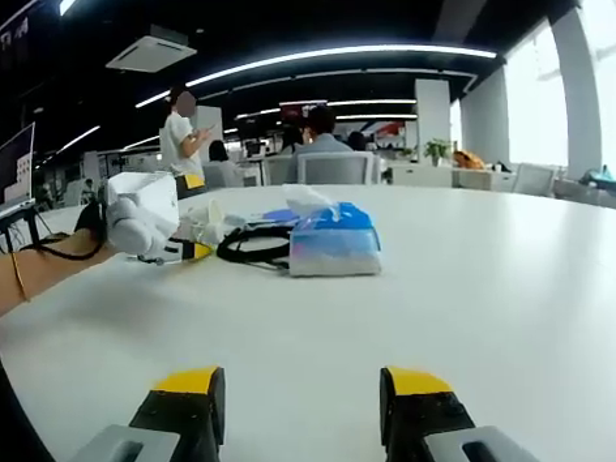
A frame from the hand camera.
Prompt: How much is the distance from the surface at (523, 252) to the surface at (371, 25)? (Unit: m)
Response: I get 4.487 meters.

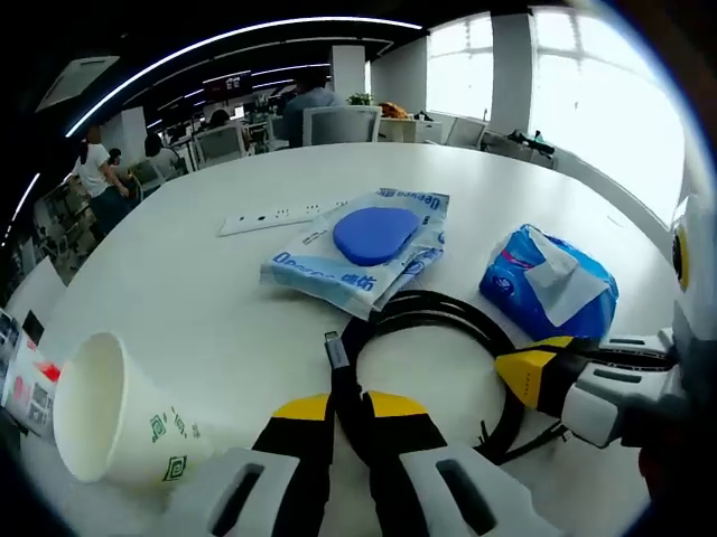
Prompt: How much is the distance from the surface at (322, 156) to the surface at (348, 245)? (Unit: m)
Response: I get 0.537 meters.

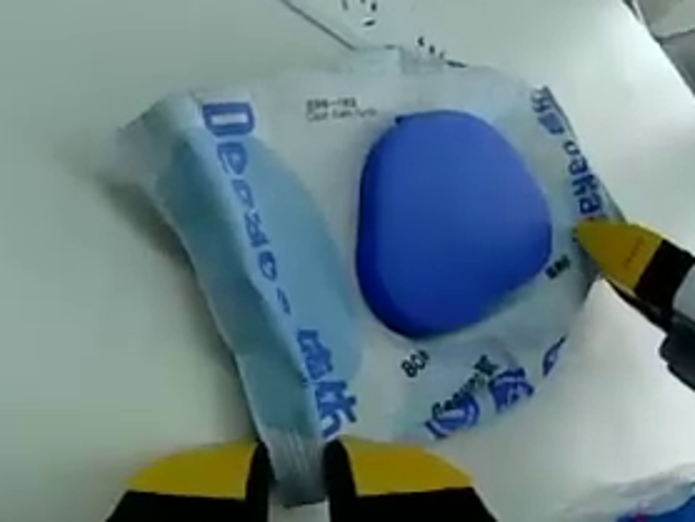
Prompt: How much is the distance from the surface at (668, 168) to the surface at (78, 243)? (Unit: m)
Response: I get 0.643 meters.

